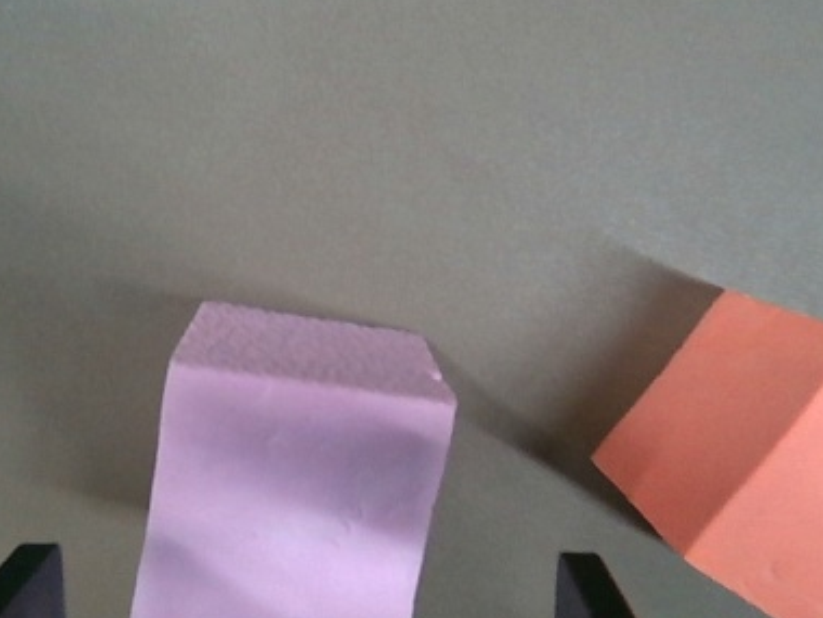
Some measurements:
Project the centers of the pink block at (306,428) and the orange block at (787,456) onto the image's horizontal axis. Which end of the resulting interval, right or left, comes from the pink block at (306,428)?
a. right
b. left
b.

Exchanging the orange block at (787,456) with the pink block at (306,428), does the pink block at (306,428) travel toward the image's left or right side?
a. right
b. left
a.

